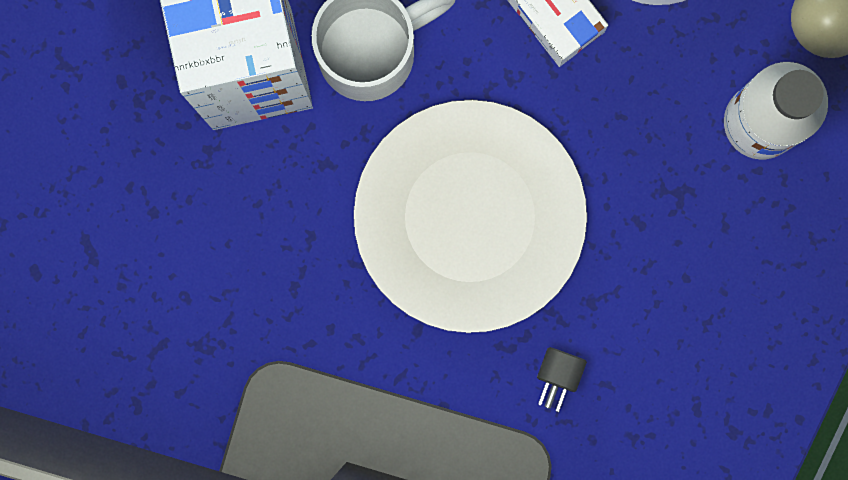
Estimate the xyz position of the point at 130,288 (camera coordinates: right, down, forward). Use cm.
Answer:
(-20.4, 3.4, 161.9)

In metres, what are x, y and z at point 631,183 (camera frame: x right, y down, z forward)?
(0.145, -0.039, 1.623)

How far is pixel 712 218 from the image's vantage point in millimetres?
1622

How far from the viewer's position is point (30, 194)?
1.623 m

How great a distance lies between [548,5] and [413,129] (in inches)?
4.97

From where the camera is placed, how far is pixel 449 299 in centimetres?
160.8

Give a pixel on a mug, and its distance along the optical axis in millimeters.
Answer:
(369, 43), 1625 millimeters

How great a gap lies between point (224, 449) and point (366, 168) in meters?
0.218

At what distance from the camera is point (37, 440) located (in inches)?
52.84

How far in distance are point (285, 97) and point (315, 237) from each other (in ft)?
0.416

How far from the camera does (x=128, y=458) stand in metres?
1.410

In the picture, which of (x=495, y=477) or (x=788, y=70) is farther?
(x=495, y=477)

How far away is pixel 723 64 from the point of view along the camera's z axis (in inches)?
64.08

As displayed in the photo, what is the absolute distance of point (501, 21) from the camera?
1.630 meters

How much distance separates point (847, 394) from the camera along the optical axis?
2283 mm

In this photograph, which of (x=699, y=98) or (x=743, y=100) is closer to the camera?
(x=743, y=100)

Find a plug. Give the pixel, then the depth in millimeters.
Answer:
[560, 374], 1586 millimeters

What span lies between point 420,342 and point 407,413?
0.167 feet
